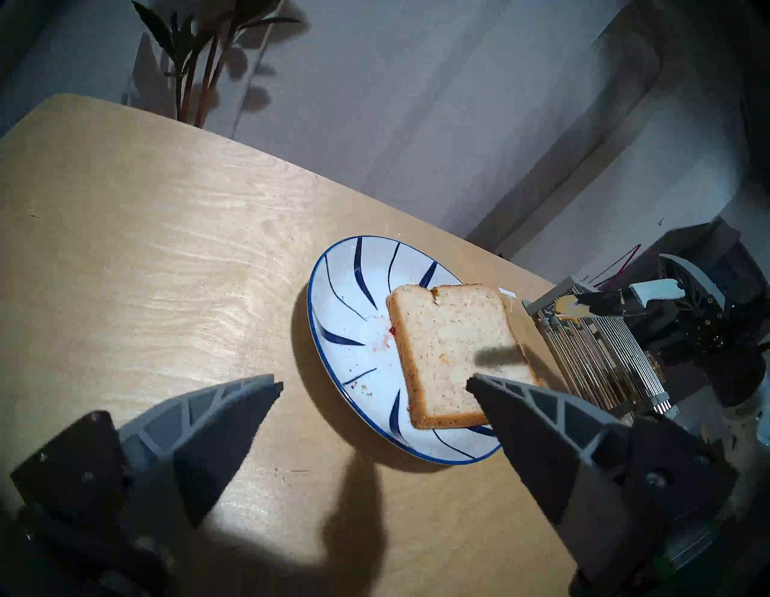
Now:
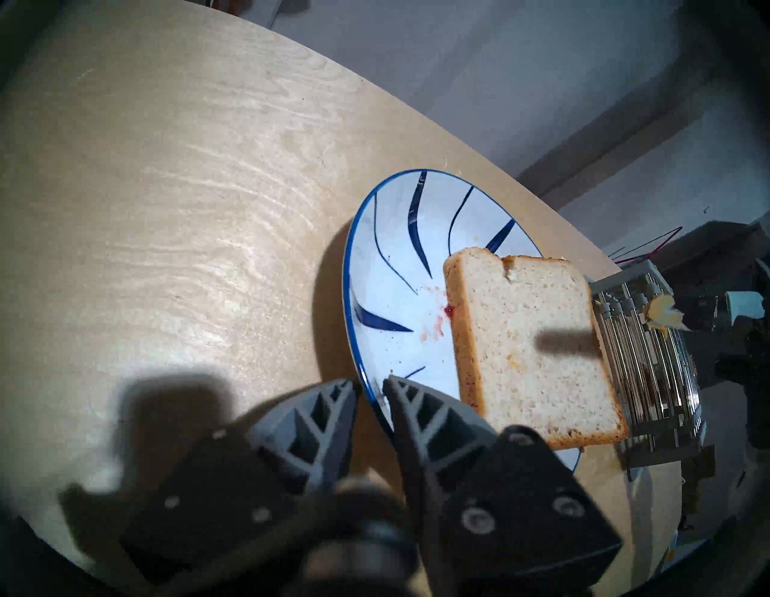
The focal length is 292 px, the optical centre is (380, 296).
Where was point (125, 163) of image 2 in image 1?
[159, 248]
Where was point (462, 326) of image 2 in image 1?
[402, 339]
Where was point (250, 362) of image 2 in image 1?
[254, 367]
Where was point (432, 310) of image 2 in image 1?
[379, 331]
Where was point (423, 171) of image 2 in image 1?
[359, 237]
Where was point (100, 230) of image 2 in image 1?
[149, 289]
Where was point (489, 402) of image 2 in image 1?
[426, 387]
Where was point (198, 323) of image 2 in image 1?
[218, 343]
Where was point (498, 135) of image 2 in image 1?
[449, 196]
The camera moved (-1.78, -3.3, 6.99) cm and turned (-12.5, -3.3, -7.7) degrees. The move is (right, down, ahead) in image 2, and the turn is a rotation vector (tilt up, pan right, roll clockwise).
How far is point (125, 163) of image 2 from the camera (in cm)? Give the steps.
Same point in image 1: (159, 248)
Lens distortion: too large to triangulate
Depth by eye ≈ 11.3 cm
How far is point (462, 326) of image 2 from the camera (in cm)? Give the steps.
Same point in image 1: (402, 339)
Lens distortion: small
With the camera's turn undone = (402, 339) rotated by (12.5, 3.3, 7.7) degrees = (417, 279)
Parallax in y = 279 − 326 = -47 px
Pixels from centre = 279 − 296 = -17 px
Depth = (focal length × move down − pixels from centre × move ahead) / parallax = (292 × (-3.3) − (-17) × 6.99) / (-47) = (-963.6 − (-118.83)) / (-47) = -844.77 / (-47) = 18.0 cm
